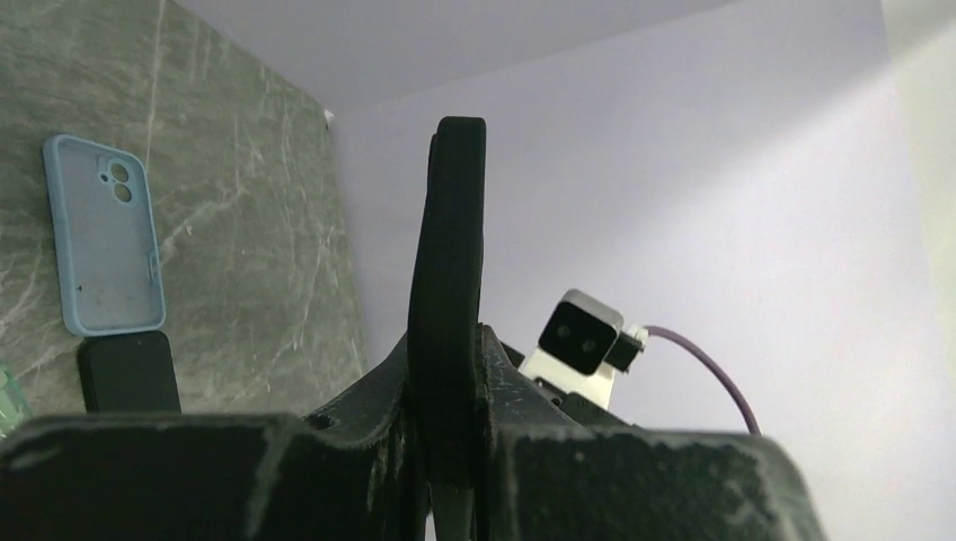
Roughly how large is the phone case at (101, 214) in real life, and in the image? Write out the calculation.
Actual size ≈ 15.3 cm
Edge pixels: (93, 143), (116, 333)
Size in the image = sqrt((116 - 93)^2 + (333 - 143)^2) = 191 px
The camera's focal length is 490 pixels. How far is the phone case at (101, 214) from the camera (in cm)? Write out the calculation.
Distance = focal length * actual size / size in the image = 490 * 15.3 / 191 = 39.3 cm
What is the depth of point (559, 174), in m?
0.80
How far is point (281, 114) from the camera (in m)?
0.68
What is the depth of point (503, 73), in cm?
81.9
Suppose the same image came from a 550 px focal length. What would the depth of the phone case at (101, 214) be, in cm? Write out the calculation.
Distance = focal length * actual size / size in the image = 550 * 15.3 / 191 = 44.1 cm
